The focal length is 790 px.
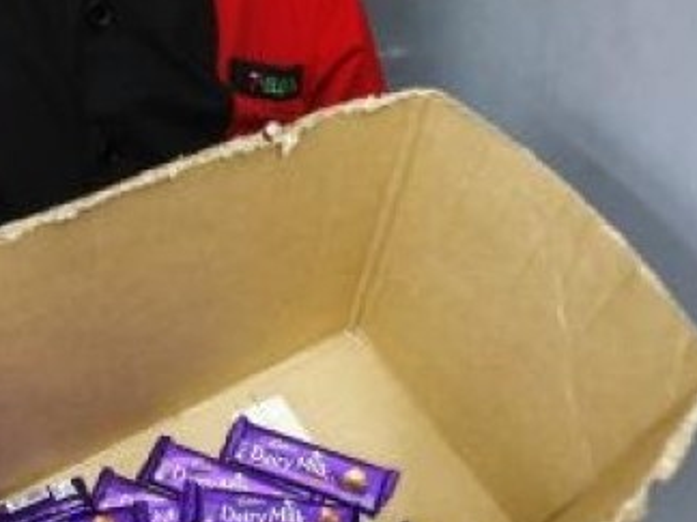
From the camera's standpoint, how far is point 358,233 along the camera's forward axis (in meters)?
0.84

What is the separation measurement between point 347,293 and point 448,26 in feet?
1.02

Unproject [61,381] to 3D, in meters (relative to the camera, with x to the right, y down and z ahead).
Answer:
(-0.26, 0.11, 0.69)

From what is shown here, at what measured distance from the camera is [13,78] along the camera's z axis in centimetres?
64

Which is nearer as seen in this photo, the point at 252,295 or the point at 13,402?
the point at 13,402

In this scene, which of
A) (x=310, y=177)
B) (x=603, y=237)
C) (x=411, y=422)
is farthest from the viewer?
(x=411, y=422)

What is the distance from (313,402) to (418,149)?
0.30 m

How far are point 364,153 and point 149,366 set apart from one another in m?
0.29

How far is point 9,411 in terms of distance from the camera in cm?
67

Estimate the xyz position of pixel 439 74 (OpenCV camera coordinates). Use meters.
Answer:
(0.09, -0.21, 0.98)

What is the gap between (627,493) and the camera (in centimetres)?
48

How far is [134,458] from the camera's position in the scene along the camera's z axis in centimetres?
79

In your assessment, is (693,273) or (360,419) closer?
(693,273)

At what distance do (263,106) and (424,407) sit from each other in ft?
1.18

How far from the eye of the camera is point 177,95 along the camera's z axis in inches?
27.7

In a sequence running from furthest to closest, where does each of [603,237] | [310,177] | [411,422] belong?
[411,422] > [310,177] > [603,237]

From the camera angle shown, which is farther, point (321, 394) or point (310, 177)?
point (321, 394)

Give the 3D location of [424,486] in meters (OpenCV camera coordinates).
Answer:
(0.07, 0.23, 0.82)

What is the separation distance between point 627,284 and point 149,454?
476mm

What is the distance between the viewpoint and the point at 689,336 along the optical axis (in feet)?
1.78

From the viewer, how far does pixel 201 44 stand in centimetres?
72

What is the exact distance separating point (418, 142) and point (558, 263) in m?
0.18

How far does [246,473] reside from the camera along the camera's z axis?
2.52 ft
